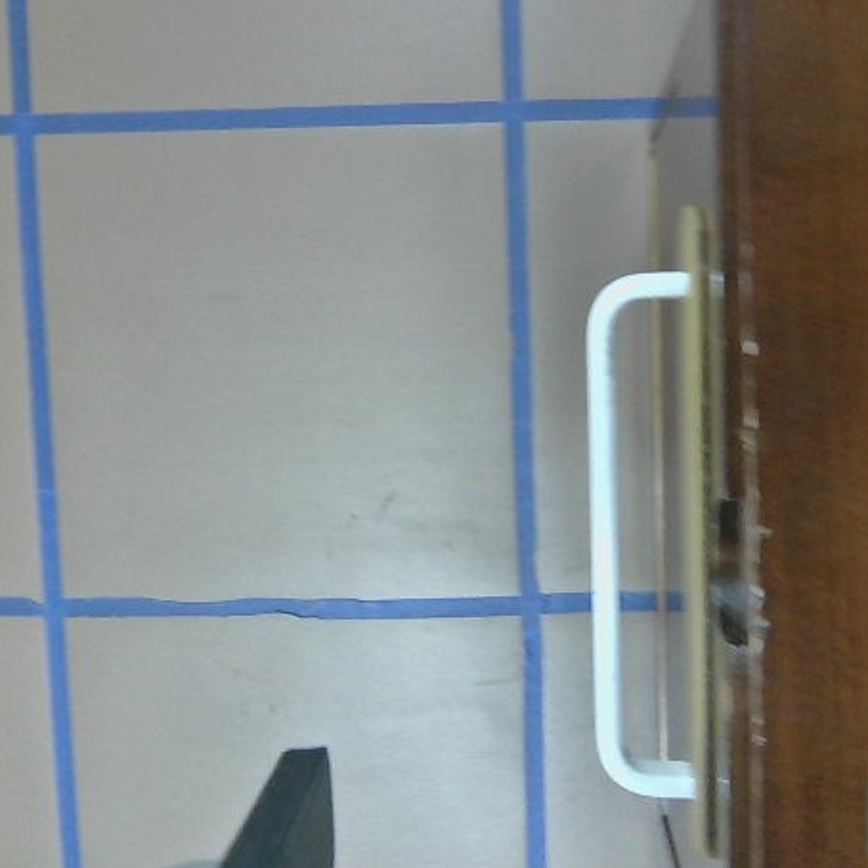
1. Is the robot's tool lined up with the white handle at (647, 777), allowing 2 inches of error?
no
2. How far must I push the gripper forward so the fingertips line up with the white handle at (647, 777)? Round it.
15 centimeters along the approach axis.
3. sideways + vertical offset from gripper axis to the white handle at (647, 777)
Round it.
Move the gripper 3 centimeters right and 8 centimeters down.
